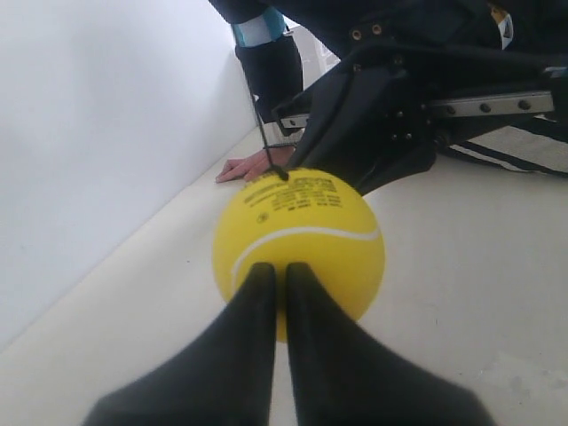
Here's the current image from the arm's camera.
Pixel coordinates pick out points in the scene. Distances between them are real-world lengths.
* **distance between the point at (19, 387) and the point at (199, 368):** 51.2 cm
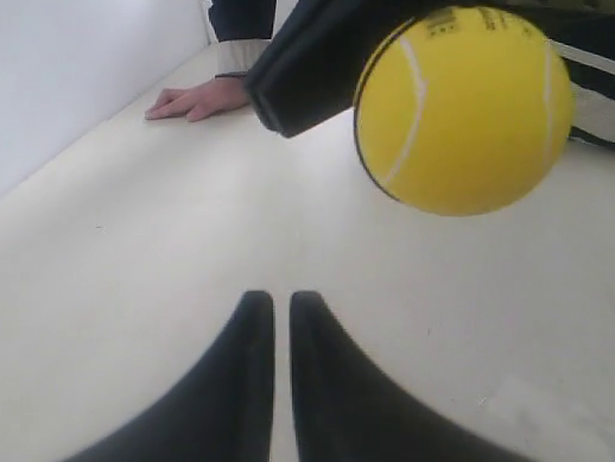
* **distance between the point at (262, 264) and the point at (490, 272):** 17.6 cm
